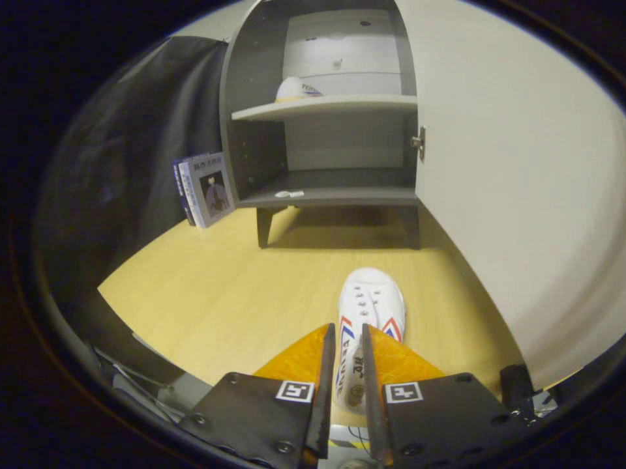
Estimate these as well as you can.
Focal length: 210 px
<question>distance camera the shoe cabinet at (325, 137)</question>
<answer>About 576 millimeters.</answer>
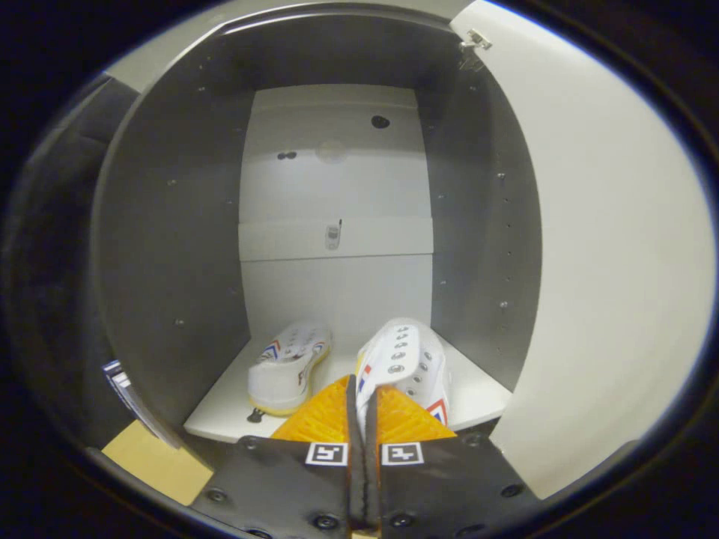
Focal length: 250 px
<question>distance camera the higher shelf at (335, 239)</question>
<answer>About 415 millimeters.</answer>
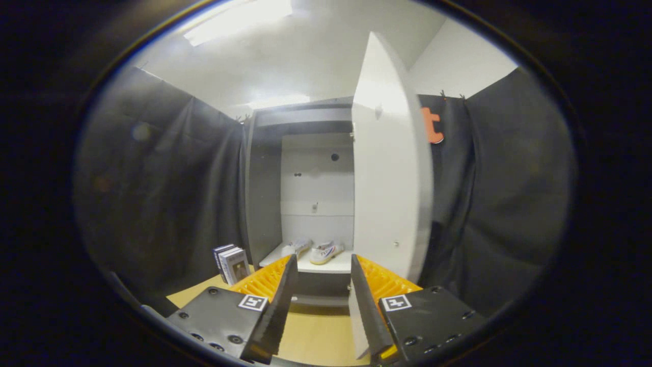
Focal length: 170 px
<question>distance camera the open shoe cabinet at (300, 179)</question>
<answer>About 796 millimeters.</answer>
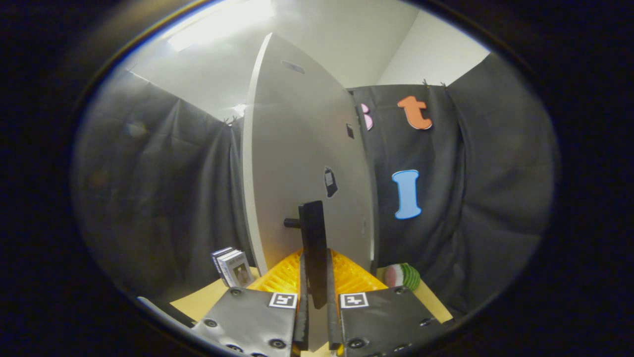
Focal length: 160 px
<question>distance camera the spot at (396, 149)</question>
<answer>About 840 millimeters.</answer>
